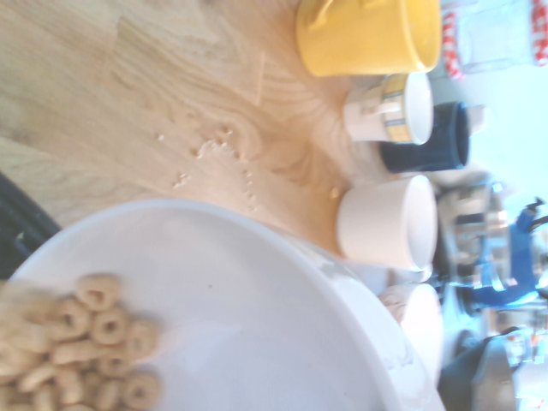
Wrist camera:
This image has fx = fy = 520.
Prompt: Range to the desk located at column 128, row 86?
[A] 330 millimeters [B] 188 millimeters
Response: A

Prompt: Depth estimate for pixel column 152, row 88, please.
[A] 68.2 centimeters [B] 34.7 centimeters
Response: B

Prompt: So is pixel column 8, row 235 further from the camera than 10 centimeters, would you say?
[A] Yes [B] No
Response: A

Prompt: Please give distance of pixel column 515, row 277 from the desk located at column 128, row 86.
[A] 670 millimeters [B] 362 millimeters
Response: A

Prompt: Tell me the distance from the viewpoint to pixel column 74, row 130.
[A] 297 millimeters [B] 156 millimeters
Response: A

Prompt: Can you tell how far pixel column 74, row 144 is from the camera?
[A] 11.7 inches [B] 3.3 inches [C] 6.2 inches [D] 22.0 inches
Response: A

